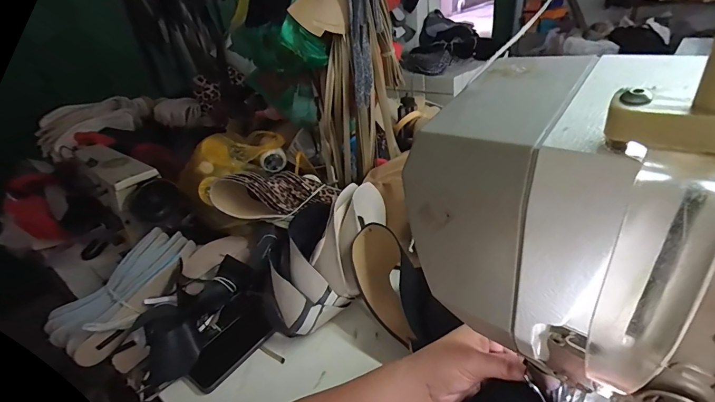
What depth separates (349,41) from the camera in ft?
2.096

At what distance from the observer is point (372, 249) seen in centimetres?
58.0

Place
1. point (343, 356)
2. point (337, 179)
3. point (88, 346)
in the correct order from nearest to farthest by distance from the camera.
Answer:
point (343, 356) < point (88, 346) < point (337, 179)

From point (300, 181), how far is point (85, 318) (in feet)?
1.461

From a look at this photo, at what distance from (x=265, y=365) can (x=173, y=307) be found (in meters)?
0.203

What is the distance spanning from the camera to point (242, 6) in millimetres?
721

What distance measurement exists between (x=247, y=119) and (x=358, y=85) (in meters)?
0.477

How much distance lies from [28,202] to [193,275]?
1.681 feet

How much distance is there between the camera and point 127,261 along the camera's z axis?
0.696 meters

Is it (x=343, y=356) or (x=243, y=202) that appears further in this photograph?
(x=243, y=202)

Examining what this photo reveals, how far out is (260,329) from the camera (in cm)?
59.7

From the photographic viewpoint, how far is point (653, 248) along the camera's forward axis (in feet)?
0.432

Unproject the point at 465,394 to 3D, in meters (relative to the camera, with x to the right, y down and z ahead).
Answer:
(0.101, 0.181, 0.340)

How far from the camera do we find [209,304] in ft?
2.094

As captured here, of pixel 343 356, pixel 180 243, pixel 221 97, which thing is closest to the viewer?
pixel 343 356

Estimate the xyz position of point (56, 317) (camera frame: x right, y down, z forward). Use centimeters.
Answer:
(-51.7, 20.0, 62.5)

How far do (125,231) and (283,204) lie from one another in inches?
13.40

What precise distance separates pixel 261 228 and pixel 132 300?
25.6cm

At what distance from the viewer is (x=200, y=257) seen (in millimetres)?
736

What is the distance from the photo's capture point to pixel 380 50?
26.65 inches

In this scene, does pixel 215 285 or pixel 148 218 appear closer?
pixel 215 285

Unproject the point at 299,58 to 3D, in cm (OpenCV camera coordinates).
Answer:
(-10.1, -25.1, 64.0)

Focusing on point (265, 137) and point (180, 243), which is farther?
point (265, 137)
